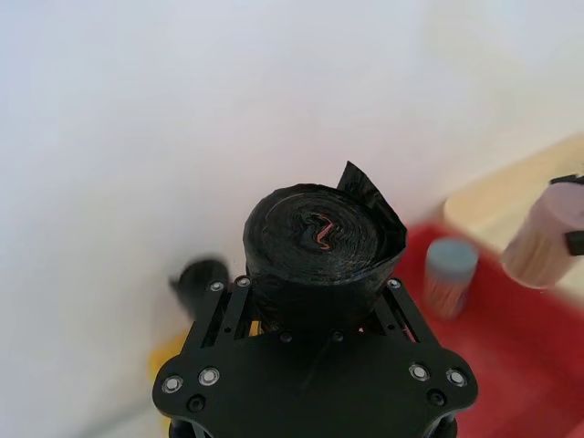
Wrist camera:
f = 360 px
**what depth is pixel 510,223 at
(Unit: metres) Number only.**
0.539

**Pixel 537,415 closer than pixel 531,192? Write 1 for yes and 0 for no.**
1

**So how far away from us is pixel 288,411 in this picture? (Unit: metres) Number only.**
0.091

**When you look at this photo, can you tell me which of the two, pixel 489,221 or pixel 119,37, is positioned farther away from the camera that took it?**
pixel 489,221

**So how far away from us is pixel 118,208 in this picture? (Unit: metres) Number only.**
0.249

